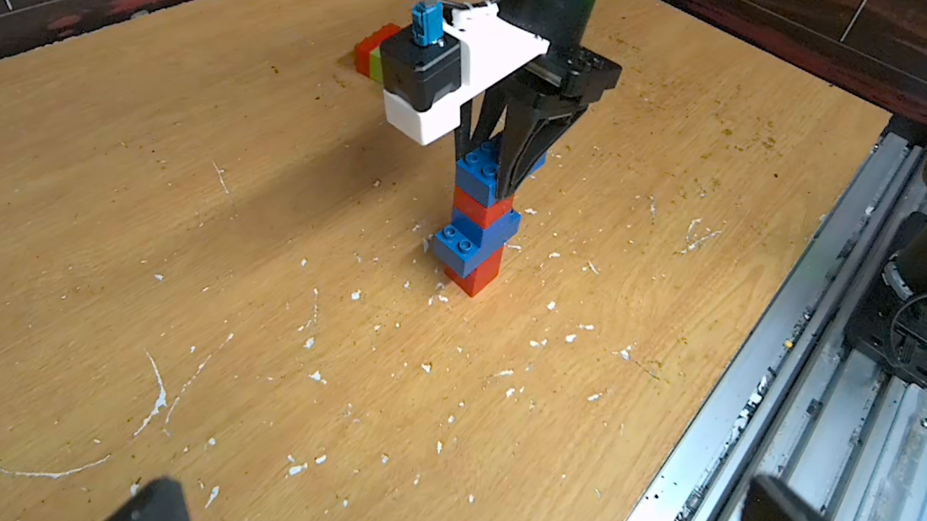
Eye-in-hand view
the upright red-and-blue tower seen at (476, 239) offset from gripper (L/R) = 18 mm to the right
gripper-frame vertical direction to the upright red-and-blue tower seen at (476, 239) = down
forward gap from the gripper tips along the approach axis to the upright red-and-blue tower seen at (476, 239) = 278 mm
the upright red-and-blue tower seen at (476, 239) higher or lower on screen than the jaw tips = higher
